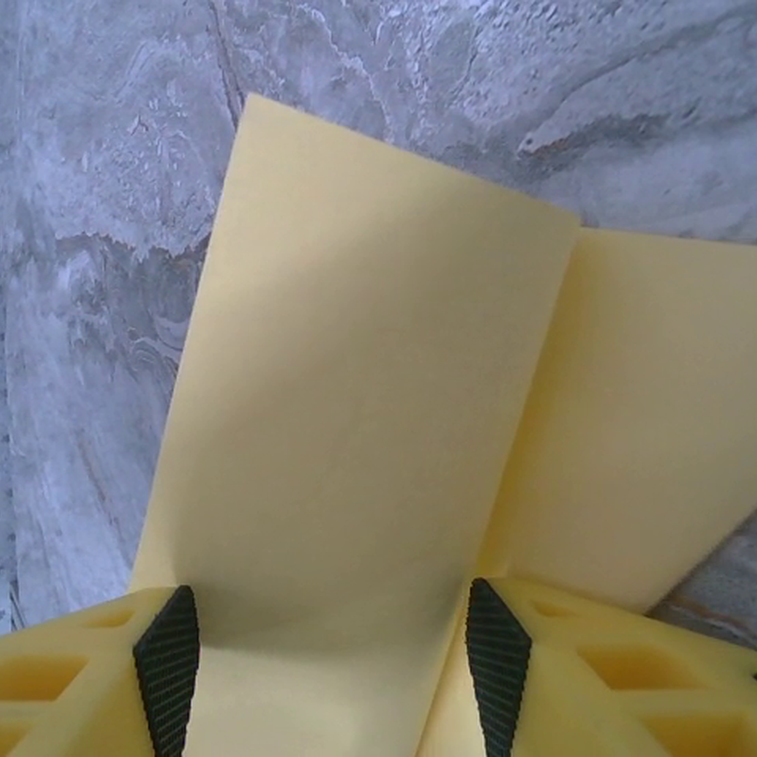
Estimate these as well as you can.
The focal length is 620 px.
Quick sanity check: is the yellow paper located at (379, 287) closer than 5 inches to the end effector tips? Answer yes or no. Yes.
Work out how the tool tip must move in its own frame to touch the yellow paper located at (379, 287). Right 0.2 inches, up 1.9 inches, forward 0.3 inches.
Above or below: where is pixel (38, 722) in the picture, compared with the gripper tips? Below.
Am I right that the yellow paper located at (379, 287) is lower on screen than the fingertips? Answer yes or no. No.
